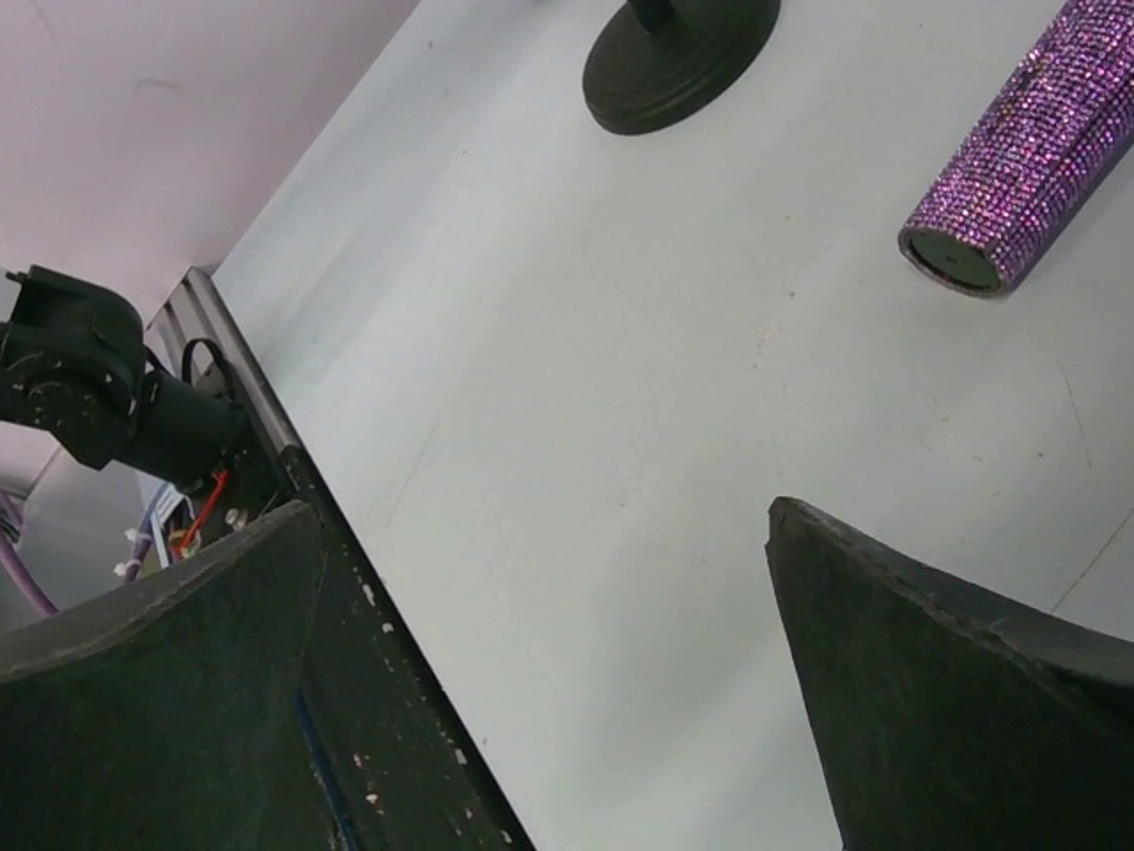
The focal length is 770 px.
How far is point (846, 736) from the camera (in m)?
0.11
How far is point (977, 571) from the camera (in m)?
0.21
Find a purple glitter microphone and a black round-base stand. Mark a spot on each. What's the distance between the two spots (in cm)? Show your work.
Purple glitter microphone: at (1117, 52), depth ≈ 21.3 cm
Black round-base stand: at (679, 45), depth ≈ 37.7 cm
Gap across the image ≈ 12.7 cm
Depth gap = 37.7 - 21.3 = 16.4 cm
Total distance = √(gap across the image² + depth gap²) = √(12.7² + 16.4²) = 20.7 cm
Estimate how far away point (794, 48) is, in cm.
34.7
